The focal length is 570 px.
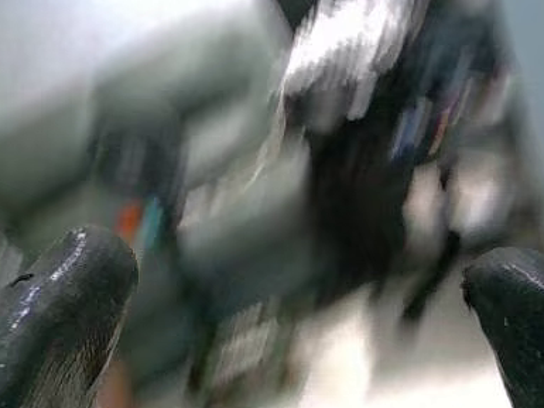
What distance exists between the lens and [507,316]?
3.50 inches

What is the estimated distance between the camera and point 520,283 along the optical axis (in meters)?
0.087

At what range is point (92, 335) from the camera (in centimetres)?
8.1

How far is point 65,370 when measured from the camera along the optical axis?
7.2cm

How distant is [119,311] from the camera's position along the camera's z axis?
0.307ft

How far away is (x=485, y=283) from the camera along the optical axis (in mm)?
95

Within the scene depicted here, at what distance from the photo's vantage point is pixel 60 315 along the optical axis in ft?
0.239

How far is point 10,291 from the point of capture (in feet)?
0.253

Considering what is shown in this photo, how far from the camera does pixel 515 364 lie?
8.7 centimetres
